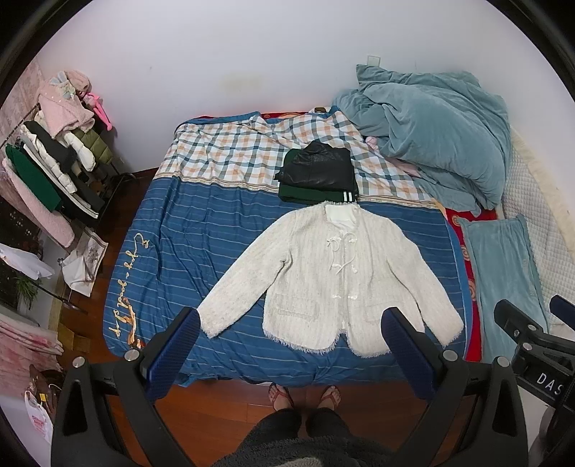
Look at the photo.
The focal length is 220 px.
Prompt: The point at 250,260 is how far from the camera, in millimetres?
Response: 726 mm, roughly.

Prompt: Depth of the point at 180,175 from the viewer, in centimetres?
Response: Looks like 94.2 cm.

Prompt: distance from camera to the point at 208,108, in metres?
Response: Somewhere near 1.174 m.

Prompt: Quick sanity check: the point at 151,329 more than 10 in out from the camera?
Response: Yes

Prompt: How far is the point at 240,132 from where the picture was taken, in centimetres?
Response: Its depth is about 110.0 cm.

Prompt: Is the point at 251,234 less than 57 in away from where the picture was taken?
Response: Yes

